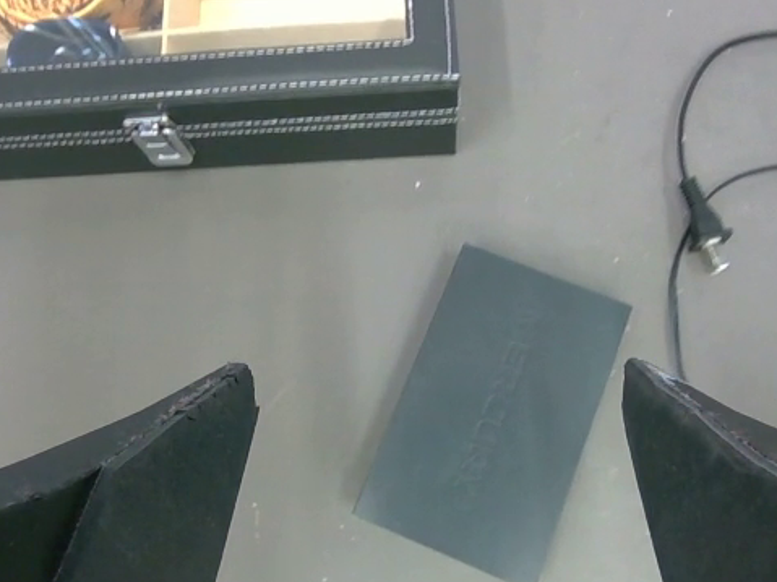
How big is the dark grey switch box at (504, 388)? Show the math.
Real span ≈ 15.4 cm
Edges: (443, 551), (547, 277)
Apparent span = √((547 - 443)² + (551 - 277)²) = 293 px
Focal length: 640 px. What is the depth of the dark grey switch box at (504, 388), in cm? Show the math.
Depth = focal length · real span / apparent span = 640 · 15.4 / 293 = 33.6 cm
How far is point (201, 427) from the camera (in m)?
0.118
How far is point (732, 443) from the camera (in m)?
0.094
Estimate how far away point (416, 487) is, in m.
0.325
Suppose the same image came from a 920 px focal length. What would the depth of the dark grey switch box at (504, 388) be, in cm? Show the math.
Depth = focal length · real span / apparent span = 920 · 15.4 / 293 = 48.4 cm
